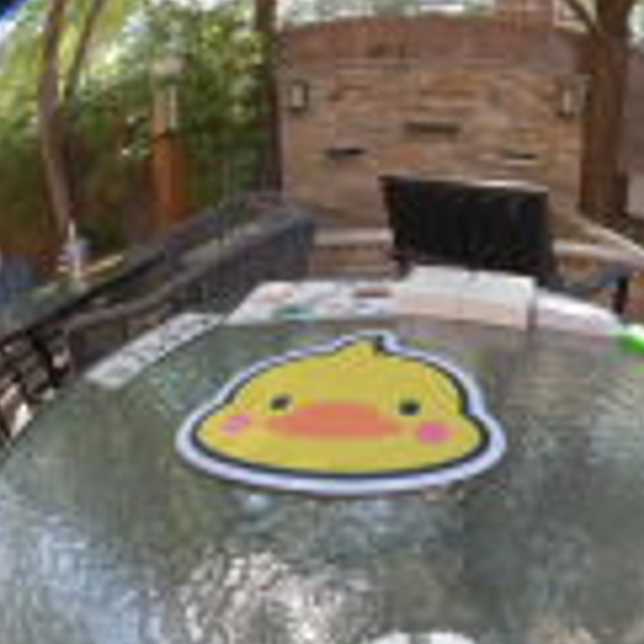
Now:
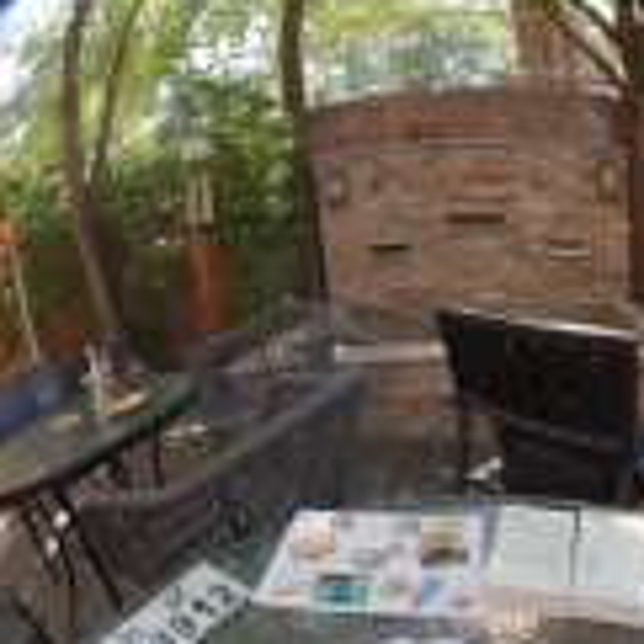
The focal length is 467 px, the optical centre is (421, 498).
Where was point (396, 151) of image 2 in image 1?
[359, 66]
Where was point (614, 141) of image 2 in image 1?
[577, 69]
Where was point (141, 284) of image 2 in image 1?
[100, 195]
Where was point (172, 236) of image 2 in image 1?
[136, 146]
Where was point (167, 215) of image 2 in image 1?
[131, 128]
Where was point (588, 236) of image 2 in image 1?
[540, 150]
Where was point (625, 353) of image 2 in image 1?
[534, 203]
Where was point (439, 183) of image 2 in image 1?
[397, 96]
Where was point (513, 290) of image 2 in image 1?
hidden
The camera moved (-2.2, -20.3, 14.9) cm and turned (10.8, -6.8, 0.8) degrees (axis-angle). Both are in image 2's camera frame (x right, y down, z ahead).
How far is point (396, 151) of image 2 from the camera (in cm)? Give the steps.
Match in image 1: (359, 66)
Lens distortion: too large to triangulate
Depth by eye ≈ 302.7 cm
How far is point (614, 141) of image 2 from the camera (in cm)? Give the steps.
Match in image 1: (577, 69)
Lens distortion: too large to triangulate
Depth by eye ≈ 277.6 cm
